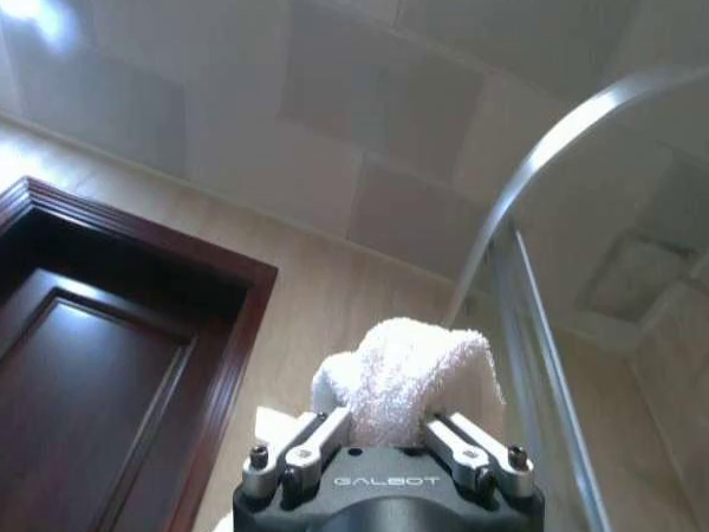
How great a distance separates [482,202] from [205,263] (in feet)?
2.752

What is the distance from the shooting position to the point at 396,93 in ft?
3.592

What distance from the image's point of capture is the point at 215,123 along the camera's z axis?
1201mm

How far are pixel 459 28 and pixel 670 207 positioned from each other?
70.7 cm

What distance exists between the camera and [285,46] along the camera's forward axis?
1.068 meters

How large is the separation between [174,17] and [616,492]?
5.093 feet

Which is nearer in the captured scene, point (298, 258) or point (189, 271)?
point (189, 271)

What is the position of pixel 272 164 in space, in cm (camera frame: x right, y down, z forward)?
(-26.5, -24.4, 125.2)

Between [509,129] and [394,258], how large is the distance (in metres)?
0.475

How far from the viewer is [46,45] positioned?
1.120 meters

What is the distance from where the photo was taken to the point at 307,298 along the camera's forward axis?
3.839 feet

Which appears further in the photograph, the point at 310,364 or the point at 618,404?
the point at 618,404

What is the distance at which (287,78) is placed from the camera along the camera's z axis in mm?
1111

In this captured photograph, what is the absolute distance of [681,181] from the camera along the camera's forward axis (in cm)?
104.5

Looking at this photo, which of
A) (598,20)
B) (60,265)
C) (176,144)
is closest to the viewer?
(598,20)

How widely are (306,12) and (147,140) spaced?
0.619m

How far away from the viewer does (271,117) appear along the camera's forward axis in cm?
117.5

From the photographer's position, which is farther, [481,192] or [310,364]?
[481,192]

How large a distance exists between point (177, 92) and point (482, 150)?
91.5 cm

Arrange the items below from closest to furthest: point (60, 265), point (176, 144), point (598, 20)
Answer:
point (598, 20), point (60, 265), point (176, 144)

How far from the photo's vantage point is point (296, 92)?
1129 mm

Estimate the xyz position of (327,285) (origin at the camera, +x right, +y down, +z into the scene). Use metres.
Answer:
(-0.084, 0.047, 1.226)

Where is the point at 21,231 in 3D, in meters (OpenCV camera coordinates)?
(-0.873, -0.068, 1.006)
